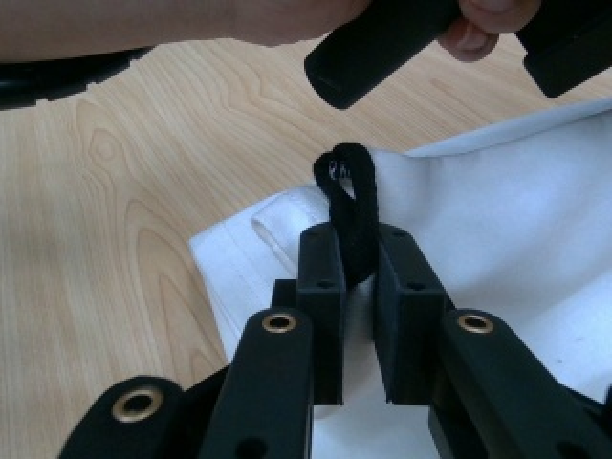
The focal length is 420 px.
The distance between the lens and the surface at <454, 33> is twelve centimetres.
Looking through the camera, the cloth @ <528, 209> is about twelve centimetres away.
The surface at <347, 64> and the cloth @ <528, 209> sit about seven centimetres from each other.
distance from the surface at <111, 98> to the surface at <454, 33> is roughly thirty-one centimetres
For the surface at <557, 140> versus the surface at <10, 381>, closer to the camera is the surface at <557, 140>.
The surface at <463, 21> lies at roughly twelve centimetres from the camera.
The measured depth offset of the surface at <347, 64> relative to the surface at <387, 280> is five centimetres.
